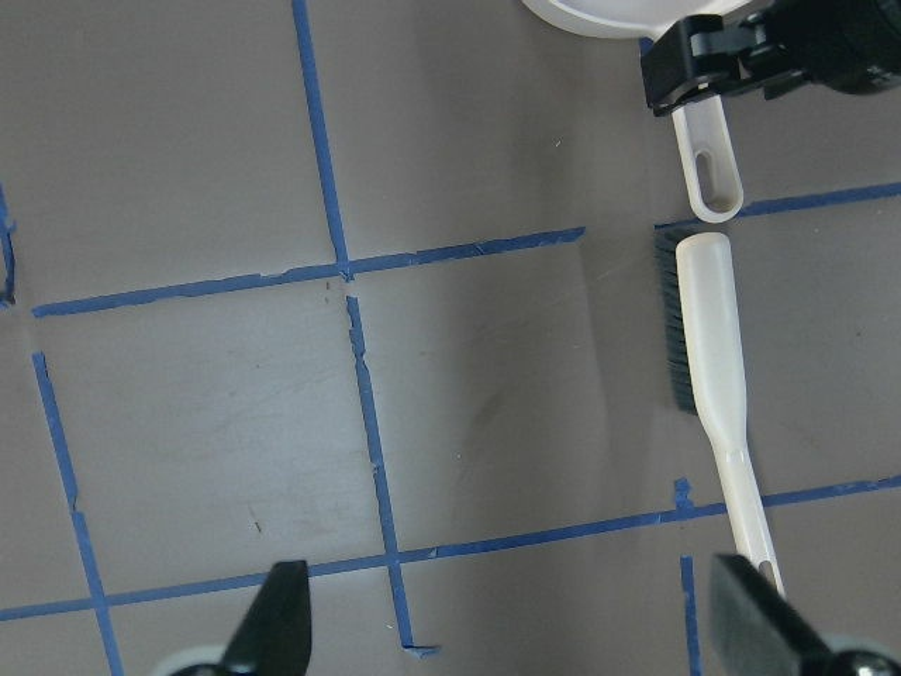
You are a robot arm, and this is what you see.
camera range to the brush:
0.454 m.
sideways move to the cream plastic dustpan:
Right: 0.148 m.
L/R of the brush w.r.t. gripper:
Right.
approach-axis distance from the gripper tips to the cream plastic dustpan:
0.290 m.
